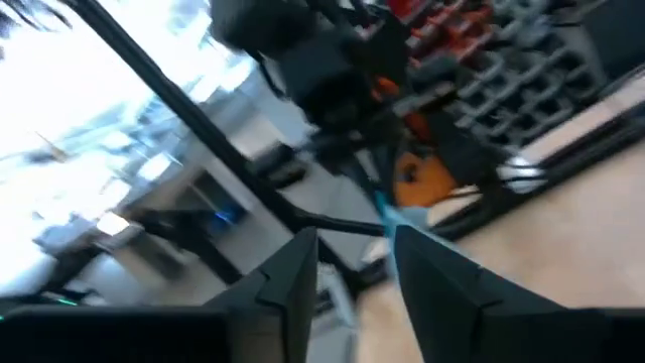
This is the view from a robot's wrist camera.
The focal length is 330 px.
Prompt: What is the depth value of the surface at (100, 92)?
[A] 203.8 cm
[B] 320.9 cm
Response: B

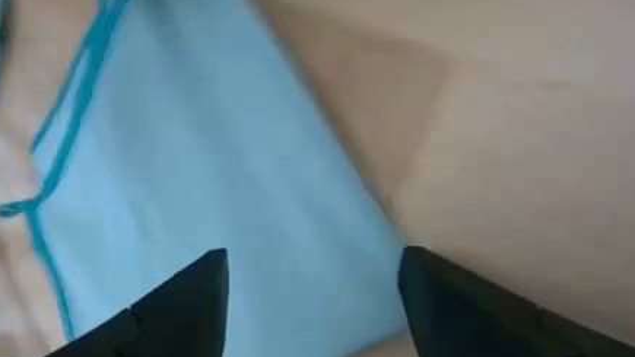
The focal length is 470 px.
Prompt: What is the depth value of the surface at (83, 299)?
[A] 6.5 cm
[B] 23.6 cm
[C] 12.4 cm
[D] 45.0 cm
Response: B

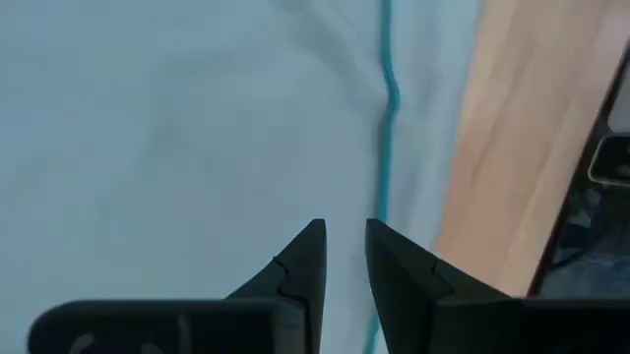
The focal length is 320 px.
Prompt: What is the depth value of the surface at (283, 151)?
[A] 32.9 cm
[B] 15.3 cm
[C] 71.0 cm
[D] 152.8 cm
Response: B

